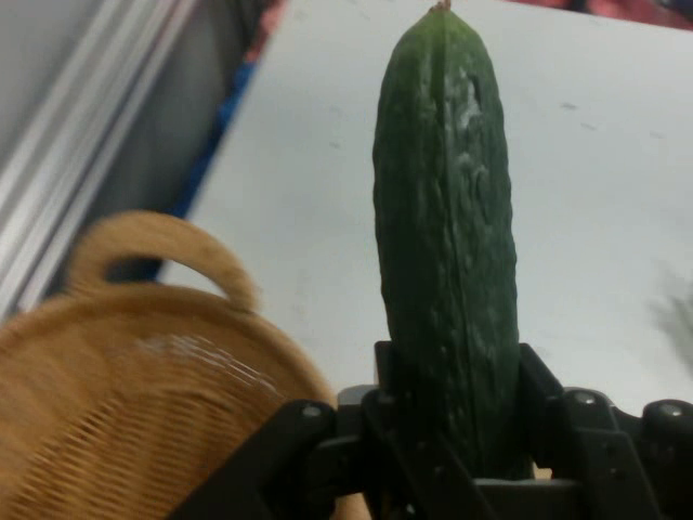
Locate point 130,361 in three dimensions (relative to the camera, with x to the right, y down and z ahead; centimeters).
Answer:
(-13.2, 6.2, 40.3)

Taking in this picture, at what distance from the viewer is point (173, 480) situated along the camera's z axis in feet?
1.280

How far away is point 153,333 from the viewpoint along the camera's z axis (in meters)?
0.394

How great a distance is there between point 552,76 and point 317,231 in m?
0.278

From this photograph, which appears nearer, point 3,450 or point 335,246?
point 3,450

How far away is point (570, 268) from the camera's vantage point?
20.58 inches

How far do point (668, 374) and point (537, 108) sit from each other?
0.853 ft

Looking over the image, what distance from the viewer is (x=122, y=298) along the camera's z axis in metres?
0.377

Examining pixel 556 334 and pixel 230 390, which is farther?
pixel 556 334

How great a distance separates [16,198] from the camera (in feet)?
1.875

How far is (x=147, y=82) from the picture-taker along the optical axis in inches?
26.75

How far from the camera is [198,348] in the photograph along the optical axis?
392 mm

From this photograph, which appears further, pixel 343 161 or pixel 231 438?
pixel 343 161

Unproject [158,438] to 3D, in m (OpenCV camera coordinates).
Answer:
(-0.115, 0.109, 0.401)

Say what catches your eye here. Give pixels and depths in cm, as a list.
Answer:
- cucumber [446,217]: 13.8 cm
- basket [108,423]: 40.6 cm

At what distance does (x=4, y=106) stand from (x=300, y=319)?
0.310 metres

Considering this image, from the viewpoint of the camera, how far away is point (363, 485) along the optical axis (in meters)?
0.132
